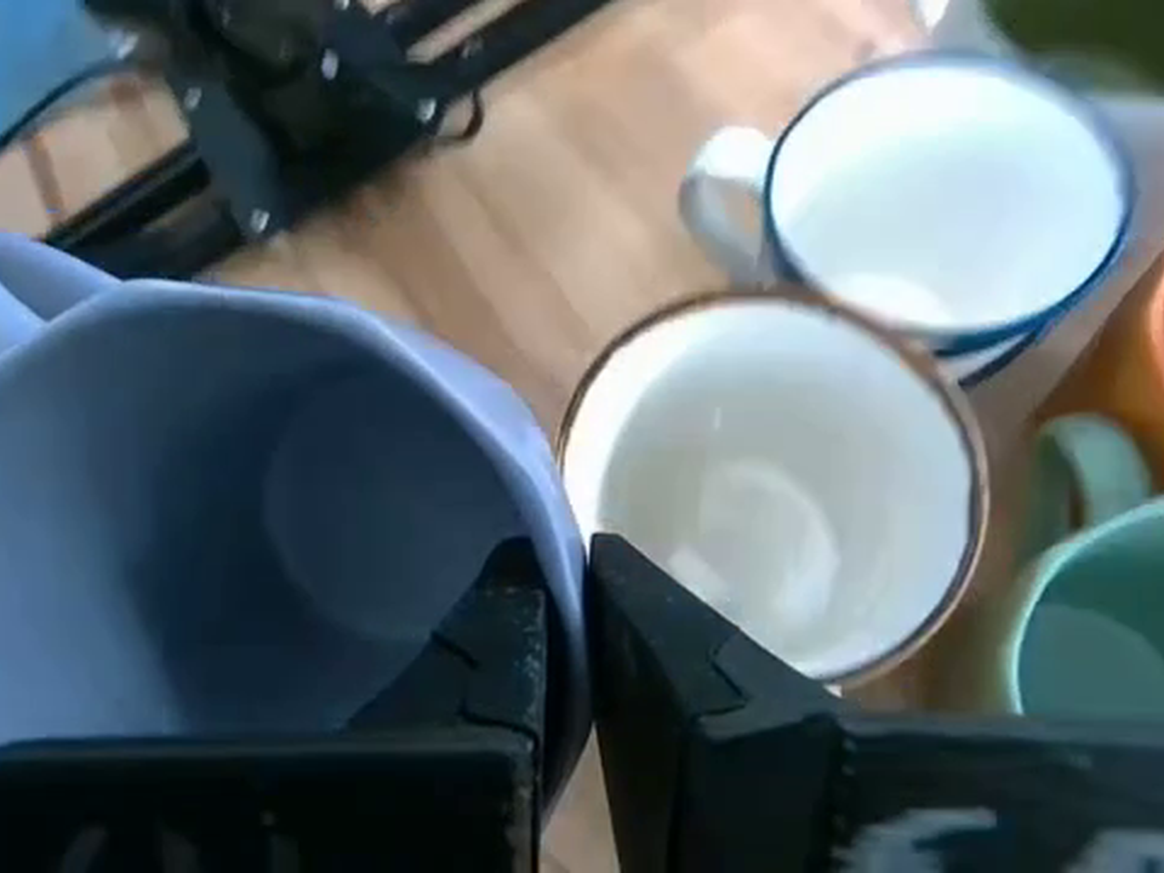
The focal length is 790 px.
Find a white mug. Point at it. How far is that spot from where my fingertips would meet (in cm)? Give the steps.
Where the fingertips would meet: pixel (560, 573), depth ≈ 10.9 cm
White mug: pixel (939, 183), depth ≈ 20.0 cm
Ahead = object depth − fingertip depth = 20.0 − 10.9 = 9.1 cm
Right of the fingertips ≈ 10.6 cm
Down from the fingertips ≈ -8.4 cm
Distance = √(ahead² + right² + down²) = √(9.1² + 10.6² + (-8.4)²) = 16.3 cm
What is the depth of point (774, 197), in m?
0.21
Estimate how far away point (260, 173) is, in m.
0.41
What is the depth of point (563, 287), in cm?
38.9
